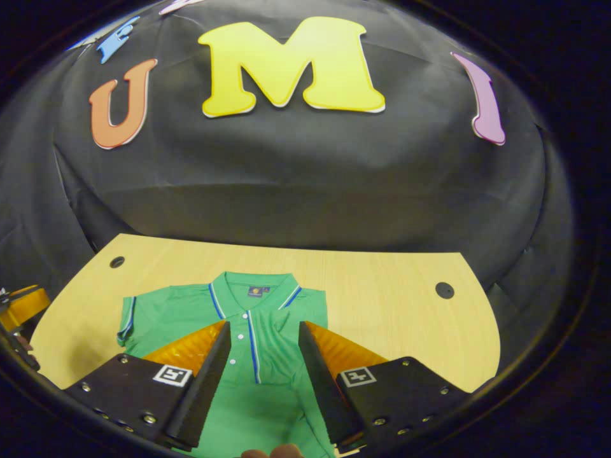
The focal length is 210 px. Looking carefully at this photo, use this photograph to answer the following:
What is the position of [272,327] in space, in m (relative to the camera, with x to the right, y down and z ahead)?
(-0.046, 0.179, 0.289)

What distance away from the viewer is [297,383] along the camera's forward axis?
0.210 meters

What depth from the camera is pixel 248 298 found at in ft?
1.142

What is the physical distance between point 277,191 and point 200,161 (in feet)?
0.589

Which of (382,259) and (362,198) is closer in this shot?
(362,198)

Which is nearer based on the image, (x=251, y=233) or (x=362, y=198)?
(x=362, y=198)

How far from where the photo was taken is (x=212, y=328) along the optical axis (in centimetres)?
11.8

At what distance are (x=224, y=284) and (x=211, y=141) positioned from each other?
32.9cm

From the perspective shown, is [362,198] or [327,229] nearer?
[362,198]

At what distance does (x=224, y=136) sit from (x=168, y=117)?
153 millimetres

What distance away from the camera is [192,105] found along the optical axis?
0.298 metres

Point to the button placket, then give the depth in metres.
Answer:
(247, 346), 0.256 metres

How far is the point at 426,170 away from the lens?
1.193 ft

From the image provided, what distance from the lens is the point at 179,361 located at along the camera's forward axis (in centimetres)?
6.9

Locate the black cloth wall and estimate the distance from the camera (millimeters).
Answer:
(303, 184), 400 millimeters

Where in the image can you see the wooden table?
(393, 305)

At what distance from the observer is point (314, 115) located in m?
0.318

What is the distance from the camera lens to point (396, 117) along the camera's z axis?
0.998 feet

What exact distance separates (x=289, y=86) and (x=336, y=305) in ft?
1.508

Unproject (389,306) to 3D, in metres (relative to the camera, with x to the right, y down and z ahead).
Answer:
(0.171, 0.166, 0.352)
